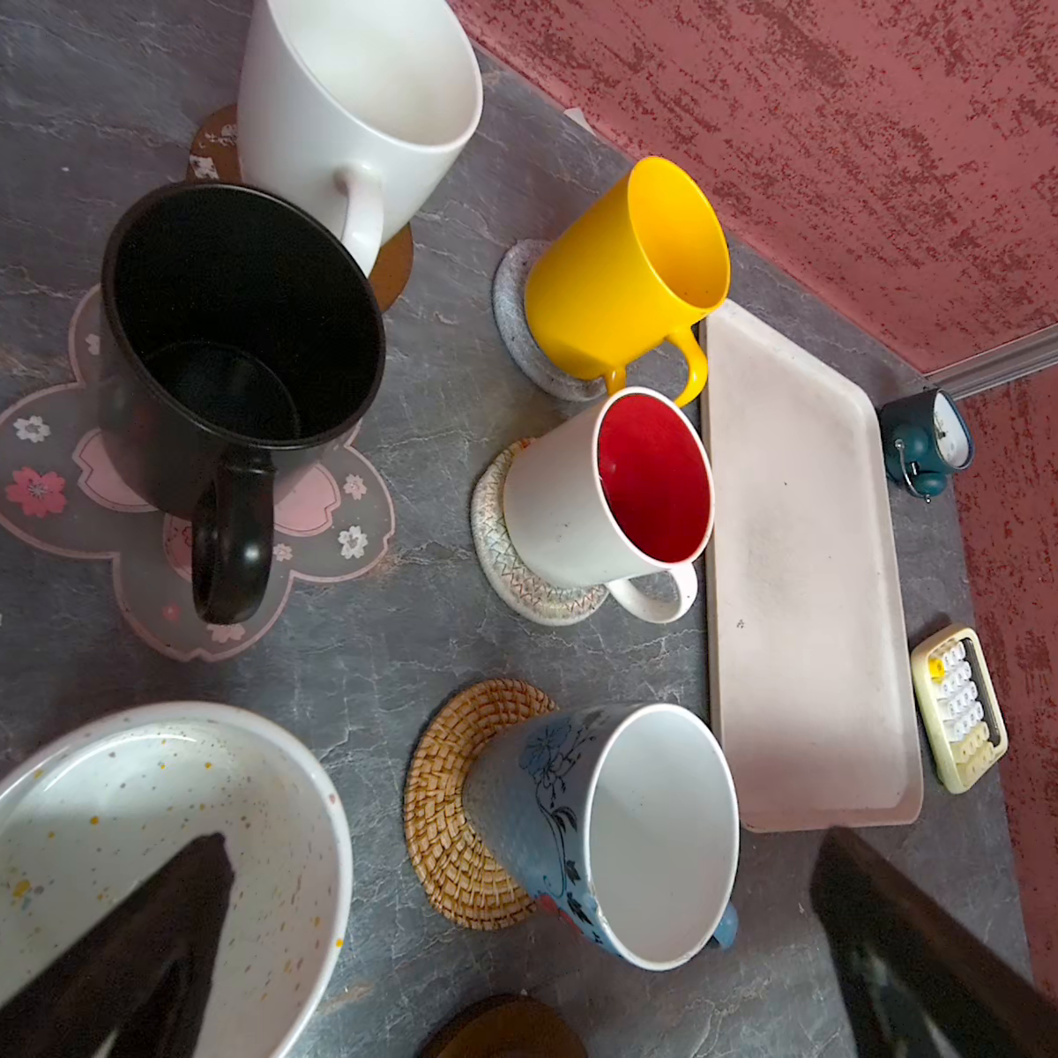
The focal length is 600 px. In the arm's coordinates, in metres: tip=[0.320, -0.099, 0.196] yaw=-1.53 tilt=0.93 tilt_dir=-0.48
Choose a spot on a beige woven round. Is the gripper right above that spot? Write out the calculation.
Beige woven round: pixel (499, 548)
Spot straight below the gripper: (336, 808)
Offset right in the picture ≈ 0.111 m
Offset up in the picture ≈ 0.107 m
Picture right, in the arm's axes = (cos(yaw), sin(yaw)) = (cos(-1.53), sin(-1.53)) = (0.041, -0.999)
Picture up, in the arm's axes = (-sin(yaw), cos(yaw)) = (0.999, 0.041)
Move = offset right · picture right + offset up · picture up = 0.111 · (0.041, -0.999) + 0.107 · (0.999, 0.041) = (0.111, -0.107) m
Target = tip + move = (0.320, -0.099) + (0.111, -0.107) = (0.431, -0.206) m
Length of the move = √(0.111² + (-0.107)²) = 0.154 m
Lined up (within 0.02 m)? 0.154 ≥ 0.02, so no
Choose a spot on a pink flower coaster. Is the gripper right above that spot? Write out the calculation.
Pink flower coaster: pixel (49, 487)
Spot straight below the gripper: (336, 808)
Offset right in the picture ≈ -0.085 m
Offset up in the picture ≈ 0.101 m
Picture right, in the arm's axes = (cos(yaw), sin(yaw)) = (cos(-1.53), sin(-1.53)) = (0.041, -0.999)
Picture up, in the arm's axes = (-sin(yaw), cos(yaw)) = (0.999, 0.041)
Move = offset right · picture right + offset up · picture up = -0.085 · (0.041, -0.999) + 0.101 · (0.999, 0.041) = (0.097, 0.089) m
Target = tip + move = (0.320, -0.099) + (0.097, 0.089) = (0.417, -0.010) m
Length of the move = √(0.097² + 0.089²) = 0.132 m
Lined up (within 0.02 m)? 0.132 ≥ 0.02, so no
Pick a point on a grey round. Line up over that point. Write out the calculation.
Grey round: pixel (512, 310)
Spot straight below the gripper: (336, 808)
Offset right in the picture ≈ 0.117 m
Offset up in the picture ≈ 0.248 m
Picture right, in the arm's axes = (cos(yaw), sin(yaw)) = (cos(-1.53), sin(-1.53)) = (0.041, -0.999)
Picture up, in the arm's axes = (-sin(yaw), cos(yaw)) = (0.999, 0.041)
Move = offset right · picture right + offset up · picture up = 0.117 · (0.041, -0.999) + 0.248 · (0.999, 0.041) = (0.253, -0.107) m
Target = tip + move = (0.320, -0.099) + (0.253, -0.107) = (0.573, -0.206) m
Length of the move = √(0.253² + (-0.107)²) = 0.275 m
Lined up before the move (within 0.02 m)? 0.275 ≥ 0.02, so no
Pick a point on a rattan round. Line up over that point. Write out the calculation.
Rattan round: pixel (450, 804)
Spot straight below the gripper: (336, 808)
Offset right in the picture ≈ 0.088 m
Offset up in the picture ≈ -0.014 m
Picture right, in the arm's axes = (cos(yaw), sin(yaw)) = (cos(-1.53), sin(-1.53)) = (0.041, -0.999)
Picture up, in the arm's axes = (-sin(yaw), cos(yaw)) = (0.999, 0.041)
Move = offset right · picture right + offset up · picture up = 0.088 · (0.041, -0.999) + (-0.014) · (0.999, 0.041) = (-0.010, -0.088) m
Target = tip + move = (0.320, -0.099) + (-0.010, -0.088) = (0.310, -0.187) m
Length of the move = √((-0.010)² + (-0.088)²) = 0.089 m
Lined up before the move (within 0.02 m)? 0.089 ≥ 0.02, so no
